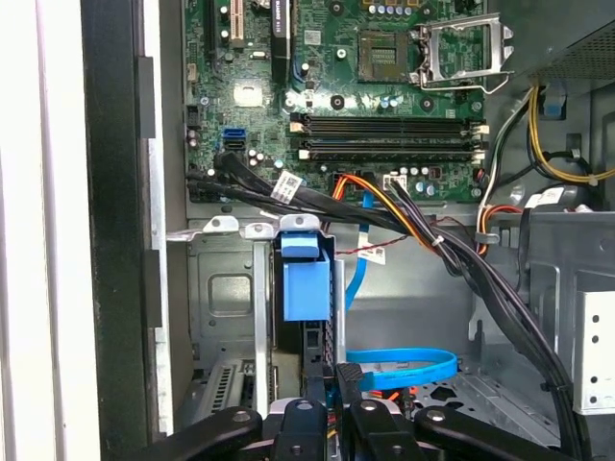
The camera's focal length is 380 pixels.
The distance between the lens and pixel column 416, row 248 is 337 millimetres.
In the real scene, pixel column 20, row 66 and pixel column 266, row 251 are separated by 286 millimetres, point to point.
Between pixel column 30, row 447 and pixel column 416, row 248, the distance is 369 millimetres.
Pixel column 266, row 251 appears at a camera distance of 172 millimetres.
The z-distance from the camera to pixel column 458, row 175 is 319 millimetres.
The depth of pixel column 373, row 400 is 118 millimetres.
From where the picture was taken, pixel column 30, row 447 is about 316 millimetres away.
